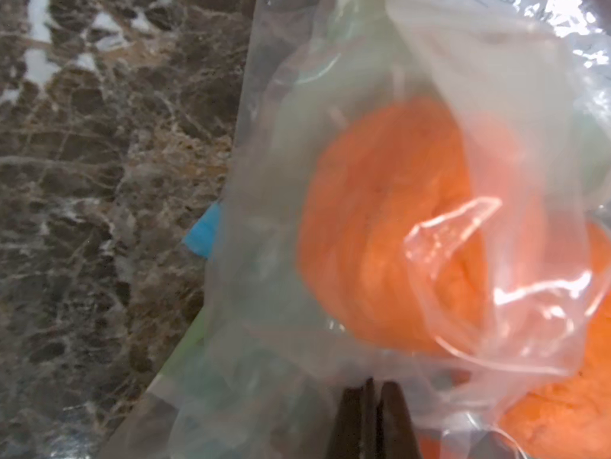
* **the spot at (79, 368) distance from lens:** 13 centimeters
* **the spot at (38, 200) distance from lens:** 13 centimeters
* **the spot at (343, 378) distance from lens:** 10 centimeters
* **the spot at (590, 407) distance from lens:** 10 centimeters
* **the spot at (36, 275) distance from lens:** 13 centimeters
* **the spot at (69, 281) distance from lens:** 13 centimeters
